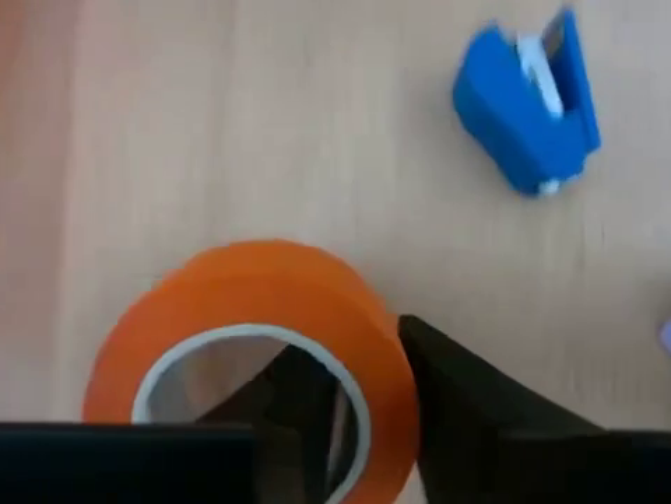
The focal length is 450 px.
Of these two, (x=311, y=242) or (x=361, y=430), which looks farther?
(x=311, y=242)

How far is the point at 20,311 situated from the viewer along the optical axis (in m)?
0.124

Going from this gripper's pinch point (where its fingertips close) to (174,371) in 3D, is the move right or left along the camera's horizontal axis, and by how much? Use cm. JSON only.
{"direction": "left", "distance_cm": 3.7}

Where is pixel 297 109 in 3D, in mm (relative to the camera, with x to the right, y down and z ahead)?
(-10, -38, 122)

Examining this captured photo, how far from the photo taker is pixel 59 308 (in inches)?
4.85

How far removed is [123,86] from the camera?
0.127 meters

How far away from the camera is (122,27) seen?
12.8cm

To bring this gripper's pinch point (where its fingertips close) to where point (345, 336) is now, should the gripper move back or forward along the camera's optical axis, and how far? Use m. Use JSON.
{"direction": "back", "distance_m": 0.033}

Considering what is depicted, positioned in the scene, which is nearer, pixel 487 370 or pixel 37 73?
pixel 487 370

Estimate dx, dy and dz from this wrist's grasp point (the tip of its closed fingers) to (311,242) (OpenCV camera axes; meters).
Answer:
(-0.013, -0.023, 0.010)

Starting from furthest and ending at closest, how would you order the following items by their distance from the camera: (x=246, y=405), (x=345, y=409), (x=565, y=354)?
(x=565, y=354) > (x=345, y=409) > (x=246, y=405)

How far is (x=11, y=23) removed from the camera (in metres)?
0.131

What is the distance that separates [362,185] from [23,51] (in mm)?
108

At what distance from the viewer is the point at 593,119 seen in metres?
0.102

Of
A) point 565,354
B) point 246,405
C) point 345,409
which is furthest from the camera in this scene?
point 565,354

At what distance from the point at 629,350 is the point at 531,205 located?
0.139ft

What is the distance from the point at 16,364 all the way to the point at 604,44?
18.0cm

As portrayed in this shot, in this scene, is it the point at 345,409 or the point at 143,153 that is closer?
the point at 345,409

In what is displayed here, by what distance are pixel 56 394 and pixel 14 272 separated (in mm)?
37

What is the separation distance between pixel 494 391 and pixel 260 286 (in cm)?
4.0

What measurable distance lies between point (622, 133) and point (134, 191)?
0.129 meters

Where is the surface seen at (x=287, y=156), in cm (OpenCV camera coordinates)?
(-1.3, -2.6, 12.2)

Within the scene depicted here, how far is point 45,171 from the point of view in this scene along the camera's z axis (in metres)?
0.127

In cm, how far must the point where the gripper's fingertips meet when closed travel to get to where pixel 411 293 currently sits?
1.7

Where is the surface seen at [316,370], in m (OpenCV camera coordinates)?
(-0.003, 0.020, 0.075)

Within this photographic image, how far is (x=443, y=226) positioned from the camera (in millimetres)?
117

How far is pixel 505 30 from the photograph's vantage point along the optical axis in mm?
120
